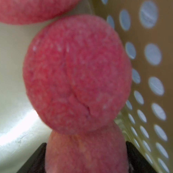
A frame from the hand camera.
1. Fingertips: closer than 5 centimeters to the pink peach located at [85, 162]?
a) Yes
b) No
a
